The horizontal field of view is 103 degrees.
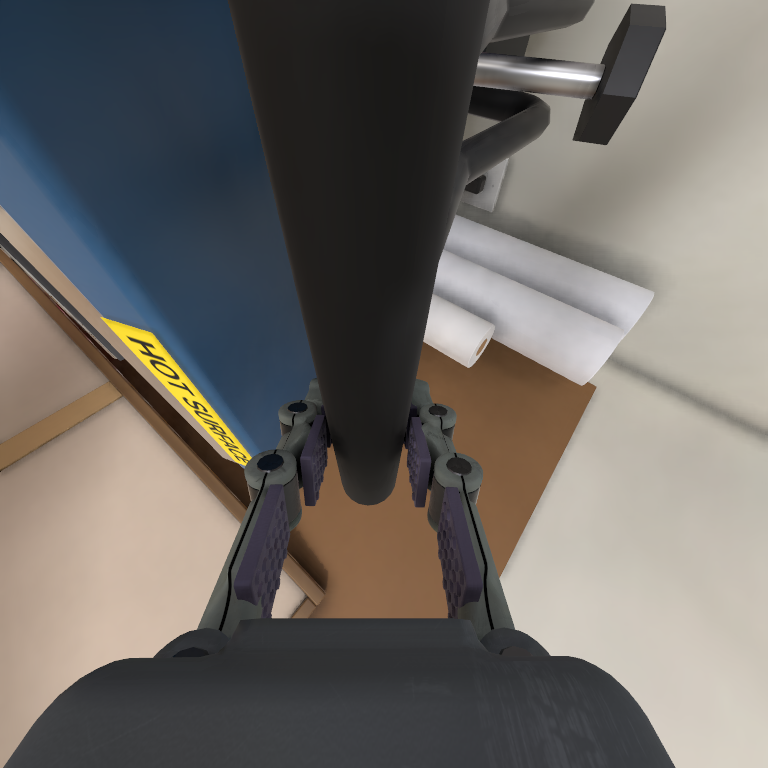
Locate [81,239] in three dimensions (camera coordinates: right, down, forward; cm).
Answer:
(-7.5, -3.6, 7.6)

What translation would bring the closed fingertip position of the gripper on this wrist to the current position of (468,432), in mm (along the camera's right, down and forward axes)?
(141, 62, 346)

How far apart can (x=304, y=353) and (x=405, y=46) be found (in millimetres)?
181

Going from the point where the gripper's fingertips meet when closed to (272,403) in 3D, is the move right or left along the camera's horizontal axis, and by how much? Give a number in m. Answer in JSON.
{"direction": "left", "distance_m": 0.060}

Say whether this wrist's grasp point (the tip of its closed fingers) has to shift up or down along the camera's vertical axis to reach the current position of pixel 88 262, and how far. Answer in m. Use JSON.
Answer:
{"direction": "up", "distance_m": 0.048}

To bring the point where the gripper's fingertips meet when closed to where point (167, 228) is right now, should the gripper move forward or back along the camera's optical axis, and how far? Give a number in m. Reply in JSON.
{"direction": "back", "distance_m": 0.047}

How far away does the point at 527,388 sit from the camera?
0.541 m

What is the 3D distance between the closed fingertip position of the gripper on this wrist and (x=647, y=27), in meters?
0.250

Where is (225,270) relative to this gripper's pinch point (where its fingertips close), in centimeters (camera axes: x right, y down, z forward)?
(-5.4, -5.9, -2.1)

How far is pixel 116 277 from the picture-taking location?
3.34 inches

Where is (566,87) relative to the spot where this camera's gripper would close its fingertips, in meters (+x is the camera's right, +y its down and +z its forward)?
(0.123, -0.203, 0.055)

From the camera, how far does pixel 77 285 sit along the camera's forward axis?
0.094 m

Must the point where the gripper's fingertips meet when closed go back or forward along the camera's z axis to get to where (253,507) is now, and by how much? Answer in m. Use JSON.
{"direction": "back", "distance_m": 0.060}

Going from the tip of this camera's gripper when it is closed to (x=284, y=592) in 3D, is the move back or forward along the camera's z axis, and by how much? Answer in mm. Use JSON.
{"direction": "forward", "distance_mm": 201}

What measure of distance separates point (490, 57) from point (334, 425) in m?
0.257

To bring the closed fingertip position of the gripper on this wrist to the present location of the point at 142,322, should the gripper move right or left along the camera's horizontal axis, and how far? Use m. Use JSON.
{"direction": "left", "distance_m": 0.071}

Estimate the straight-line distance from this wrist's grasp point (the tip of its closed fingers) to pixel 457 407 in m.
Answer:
0.394

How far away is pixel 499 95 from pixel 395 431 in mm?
318

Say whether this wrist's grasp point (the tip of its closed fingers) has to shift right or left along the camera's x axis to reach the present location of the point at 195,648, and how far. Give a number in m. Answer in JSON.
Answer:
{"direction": "left", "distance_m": 0.024}

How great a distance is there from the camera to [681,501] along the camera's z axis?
442 mm
